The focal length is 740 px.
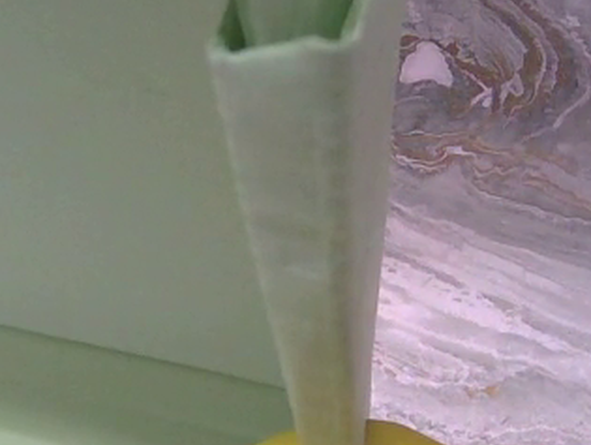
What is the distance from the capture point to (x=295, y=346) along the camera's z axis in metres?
0.063

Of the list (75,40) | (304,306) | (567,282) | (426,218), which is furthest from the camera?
(426,218)

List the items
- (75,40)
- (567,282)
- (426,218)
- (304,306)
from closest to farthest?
(304,306) → (75,40) → (567,282) → (426,218)

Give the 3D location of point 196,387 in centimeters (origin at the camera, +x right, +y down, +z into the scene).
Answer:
(-1.9, 3.2, 14.3)

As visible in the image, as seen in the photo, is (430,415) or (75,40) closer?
(75,40)

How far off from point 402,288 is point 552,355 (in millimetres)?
61

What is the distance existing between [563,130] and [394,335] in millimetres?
101

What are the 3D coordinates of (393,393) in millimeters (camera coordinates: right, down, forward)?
(38, 66, 285)

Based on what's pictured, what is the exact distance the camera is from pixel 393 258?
290 mm

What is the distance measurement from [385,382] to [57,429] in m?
0.168

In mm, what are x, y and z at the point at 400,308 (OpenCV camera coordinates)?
(41, 34, 287)

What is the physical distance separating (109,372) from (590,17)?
21.6 centimetres

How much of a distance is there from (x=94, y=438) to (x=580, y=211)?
192 millimetres

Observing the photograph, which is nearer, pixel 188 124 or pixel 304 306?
pixel 304 306

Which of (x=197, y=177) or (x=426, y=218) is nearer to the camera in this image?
(x=197, y=177)

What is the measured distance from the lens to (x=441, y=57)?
28.8 cm

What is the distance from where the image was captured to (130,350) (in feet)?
0.488

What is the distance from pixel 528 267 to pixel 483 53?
0.085 m

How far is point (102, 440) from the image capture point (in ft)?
0.454

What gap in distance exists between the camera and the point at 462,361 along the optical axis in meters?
0.275

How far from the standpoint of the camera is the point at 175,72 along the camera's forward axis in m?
0.109

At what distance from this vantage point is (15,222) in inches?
5.38

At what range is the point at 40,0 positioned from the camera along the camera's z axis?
4.28 inches
